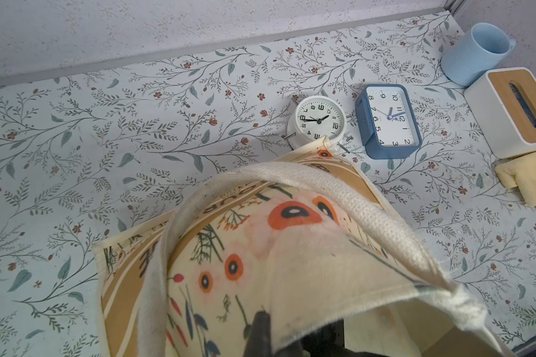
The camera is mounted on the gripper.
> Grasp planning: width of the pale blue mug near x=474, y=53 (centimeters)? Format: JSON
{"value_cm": 9.2}
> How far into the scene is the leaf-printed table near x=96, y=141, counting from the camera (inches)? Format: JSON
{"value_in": 17.2}
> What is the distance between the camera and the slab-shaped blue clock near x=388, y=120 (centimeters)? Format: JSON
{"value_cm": 48.4}
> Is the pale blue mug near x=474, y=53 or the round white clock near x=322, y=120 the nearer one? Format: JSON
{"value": "round white clock"}
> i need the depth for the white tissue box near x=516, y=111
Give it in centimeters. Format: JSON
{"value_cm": 50.9}
